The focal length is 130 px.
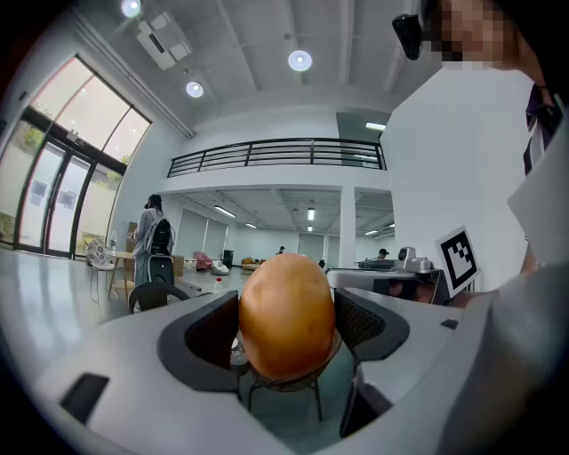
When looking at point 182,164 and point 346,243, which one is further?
point 182,164

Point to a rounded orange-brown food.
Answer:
[286, 312]

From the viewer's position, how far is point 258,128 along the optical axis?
3.04 m

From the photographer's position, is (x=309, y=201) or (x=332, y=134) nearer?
(x=332, y=134)

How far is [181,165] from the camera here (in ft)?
10.45

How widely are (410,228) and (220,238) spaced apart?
707.7 centimetres

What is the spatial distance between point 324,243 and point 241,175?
17.587ft

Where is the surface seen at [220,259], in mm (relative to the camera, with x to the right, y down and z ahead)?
(-3314, 1680, 6395)

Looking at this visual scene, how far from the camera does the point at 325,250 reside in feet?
21.60

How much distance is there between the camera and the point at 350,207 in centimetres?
209.8

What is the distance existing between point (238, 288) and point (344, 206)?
3.54m

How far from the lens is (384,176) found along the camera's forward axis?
2.07 meters

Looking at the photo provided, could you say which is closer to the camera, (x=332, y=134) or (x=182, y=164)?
(x=332, y=134)

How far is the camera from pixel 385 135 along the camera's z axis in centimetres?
199.0

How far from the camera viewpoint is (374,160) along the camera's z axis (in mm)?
2406

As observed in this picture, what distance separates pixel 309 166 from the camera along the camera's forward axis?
2.32 m

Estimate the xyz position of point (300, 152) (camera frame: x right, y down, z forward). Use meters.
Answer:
(0.321, -1.555, 2.598)

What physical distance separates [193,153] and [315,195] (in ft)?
11.91

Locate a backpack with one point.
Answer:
(161, 236)
